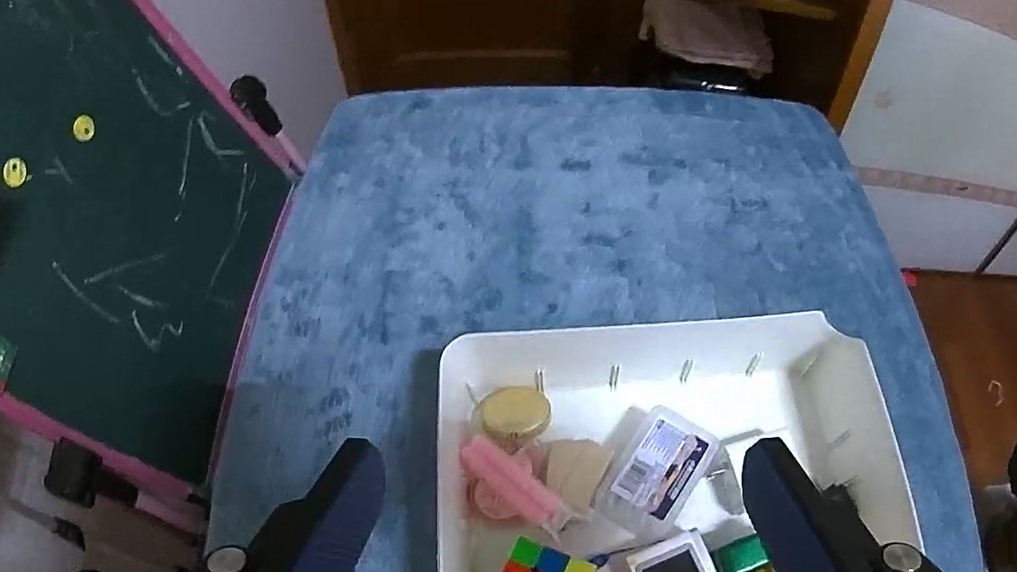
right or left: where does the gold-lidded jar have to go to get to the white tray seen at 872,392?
right
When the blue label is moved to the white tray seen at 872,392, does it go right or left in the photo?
right
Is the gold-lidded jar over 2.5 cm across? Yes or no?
yes
